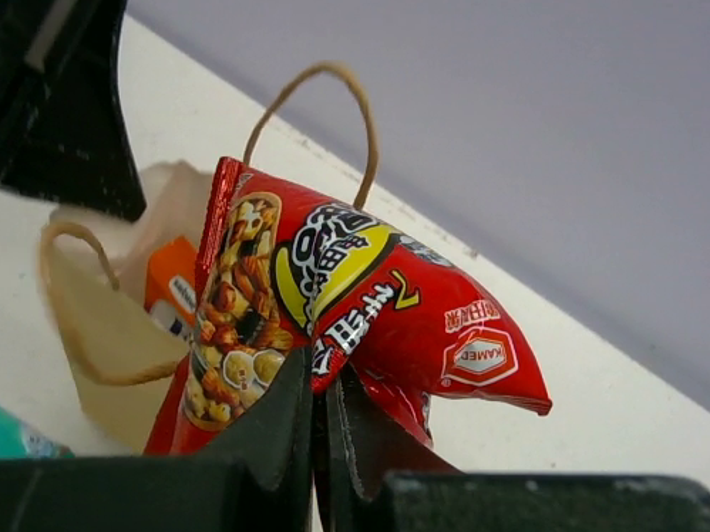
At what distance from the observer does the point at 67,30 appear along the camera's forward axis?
0.186 metres

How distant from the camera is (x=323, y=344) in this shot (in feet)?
0.404

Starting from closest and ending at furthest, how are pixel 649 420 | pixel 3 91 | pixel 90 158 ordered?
pixel 3 91, pixel 90 158, pixel 649 420

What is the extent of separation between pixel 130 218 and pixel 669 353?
59.6cm

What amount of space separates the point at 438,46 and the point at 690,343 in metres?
0.411

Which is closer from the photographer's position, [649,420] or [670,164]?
[670,164]

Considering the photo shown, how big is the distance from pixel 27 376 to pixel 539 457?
1.391 feet

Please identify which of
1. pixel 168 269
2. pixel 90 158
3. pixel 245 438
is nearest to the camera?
pixel 245 438

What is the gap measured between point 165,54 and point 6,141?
1.723 ft

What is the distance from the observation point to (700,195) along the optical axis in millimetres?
523

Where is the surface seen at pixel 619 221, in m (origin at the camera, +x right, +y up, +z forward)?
(0.262, 0.044, 0.571)

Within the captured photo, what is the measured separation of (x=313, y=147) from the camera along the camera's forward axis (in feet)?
2.143

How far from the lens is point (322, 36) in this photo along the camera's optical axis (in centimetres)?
60.5

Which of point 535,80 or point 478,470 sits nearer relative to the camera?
point 478,470

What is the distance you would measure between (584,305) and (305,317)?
1.865ft

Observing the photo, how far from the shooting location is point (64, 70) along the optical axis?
0.670 feet

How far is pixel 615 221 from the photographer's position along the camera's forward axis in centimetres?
57.3

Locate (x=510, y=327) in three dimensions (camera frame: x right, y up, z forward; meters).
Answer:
(0.037, -0.015, 0.136)

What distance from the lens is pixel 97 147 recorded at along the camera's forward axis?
0.233 m

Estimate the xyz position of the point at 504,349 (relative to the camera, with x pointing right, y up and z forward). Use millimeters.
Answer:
(35, -20, 132)

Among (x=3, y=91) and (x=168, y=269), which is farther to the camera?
(x=168, y=269)

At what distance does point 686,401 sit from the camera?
0.606 meters

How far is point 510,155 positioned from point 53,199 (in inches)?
18.14
